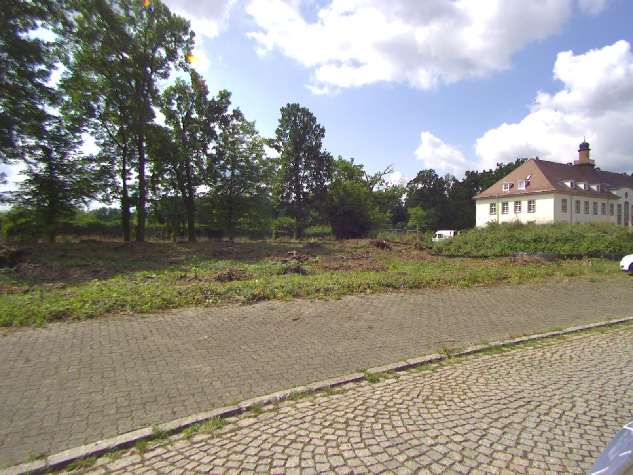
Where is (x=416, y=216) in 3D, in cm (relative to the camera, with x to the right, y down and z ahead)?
(1162, -236, 4561)

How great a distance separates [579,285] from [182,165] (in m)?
45.2

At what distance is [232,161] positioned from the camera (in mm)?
47405

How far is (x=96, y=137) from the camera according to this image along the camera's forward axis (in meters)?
41.4

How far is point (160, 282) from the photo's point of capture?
10897 millimetres

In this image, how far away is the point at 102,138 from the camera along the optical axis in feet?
139

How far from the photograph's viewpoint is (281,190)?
64.0 meters

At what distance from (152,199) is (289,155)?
2506 cm

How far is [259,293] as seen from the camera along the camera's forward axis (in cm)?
912

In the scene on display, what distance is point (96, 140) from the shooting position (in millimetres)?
41486

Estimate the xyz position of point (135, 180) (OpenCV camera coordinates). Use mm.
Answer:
(-19008, -5754, 41413)

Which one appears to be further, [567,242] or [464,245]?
[464,245]

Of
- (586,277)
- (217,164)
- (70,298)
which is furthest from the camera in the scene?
(217,164)

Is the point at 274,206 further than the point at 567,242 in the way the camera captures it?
Yes

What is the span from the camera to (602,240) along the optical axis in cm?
2584

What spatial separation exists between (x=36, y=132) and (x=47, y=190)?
458cm

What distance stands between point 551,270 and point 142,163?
125ft

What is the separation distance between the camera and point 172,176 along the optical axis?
43658 mm

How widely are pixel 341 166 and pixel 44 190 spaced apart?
54583mm

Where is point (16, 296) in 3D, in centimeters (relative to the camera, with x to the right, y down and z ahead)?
(-566, 107, 746)

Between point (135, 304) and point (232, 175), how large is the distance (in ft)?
138

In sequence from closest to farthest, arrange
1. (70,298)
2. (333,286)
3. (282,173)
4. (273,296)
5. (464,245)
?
1. (70,298)
2. (273,296)
3. (333,286)
4. (464,245)
5. (282,173)

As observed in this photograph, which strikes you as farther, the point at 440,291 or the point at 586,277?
the point at 586,277
